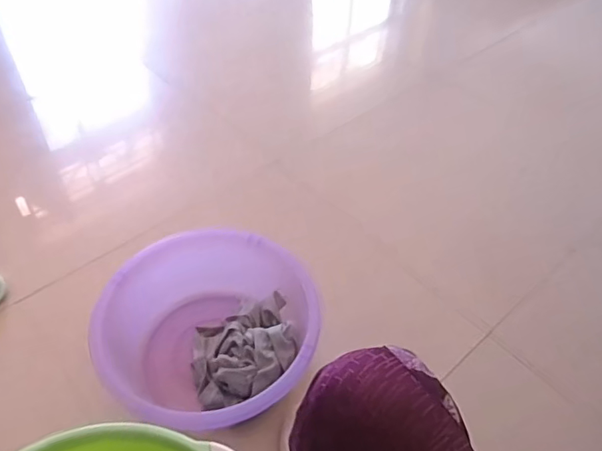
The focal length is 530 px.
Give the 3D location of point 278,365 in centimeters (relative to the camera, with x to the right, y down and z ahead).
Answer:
(-3.4, 20.9, 78.9)

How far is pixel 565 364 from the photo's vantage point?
91.4cm

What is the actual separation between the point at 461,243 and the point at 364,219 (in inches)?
8.18

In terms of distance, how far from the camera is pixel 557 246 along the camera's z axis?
3.161 ft

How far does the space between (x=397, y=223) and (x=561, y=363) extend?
0.41m

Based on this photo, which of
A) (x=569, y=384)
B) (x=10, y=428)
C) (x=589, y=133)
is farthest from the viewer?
(x=589, y=133)

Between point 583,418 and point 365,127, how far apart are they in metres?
0.91

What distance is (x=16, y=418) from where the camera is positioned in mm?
802

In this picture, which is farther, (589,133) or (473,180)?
(589,133)

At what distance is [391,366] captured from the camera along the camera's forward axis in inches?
15.95

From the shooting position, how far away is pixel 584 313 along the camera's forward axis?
3.049 ft

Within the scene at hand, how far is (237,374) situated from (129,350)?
0.18m

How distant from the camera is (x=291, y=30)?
2752 mm

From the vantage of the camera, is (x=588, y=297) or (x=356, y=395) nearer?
(x=356, y=395)

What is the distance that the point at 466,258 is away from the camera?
103.7 centimetres

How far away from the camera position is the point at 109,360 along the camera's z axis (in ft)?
2.44

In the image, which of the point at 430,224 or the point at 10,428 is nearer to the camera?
the point at 10,428

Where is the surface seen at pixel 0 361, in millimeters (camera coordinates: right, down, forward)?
(-493, 224, 869)

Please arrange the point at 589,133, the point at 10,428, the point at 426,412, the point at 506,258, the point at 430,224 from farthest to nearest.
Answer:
the point at 589,133
the point at 430,224
the point at 506,258
the point at 10,428
the point at 426,412

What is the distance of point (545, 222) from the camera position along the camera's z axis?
0.99 metres

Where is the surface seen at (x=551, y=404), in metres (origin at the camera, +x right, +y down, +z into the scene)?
(0.430, 0.309, 0.909)

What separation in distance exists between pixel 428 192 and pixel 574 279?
35.6 cm

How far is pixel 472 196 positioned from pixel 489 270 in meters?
0.18
